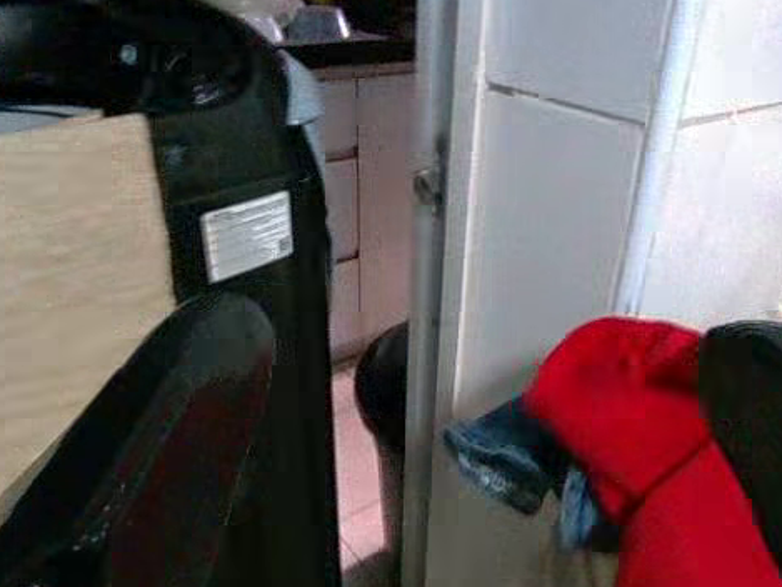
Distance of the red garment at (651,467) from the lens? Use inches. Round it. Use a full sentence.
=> The red garment at (651,467) has a depth from the camera of 9 inches.
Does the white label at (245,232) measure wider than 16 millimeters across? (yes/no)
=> Yes.
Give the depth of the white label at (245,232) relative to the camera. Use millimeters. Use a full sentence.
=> The depth of the white label at (245,232) is 405 millimeters.
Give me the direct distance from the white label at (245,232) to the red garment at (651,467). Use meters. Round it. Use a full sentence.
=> Measured point to point, the white label at (245,232) and the red garment at (651,467) are 0.27 meters apart.
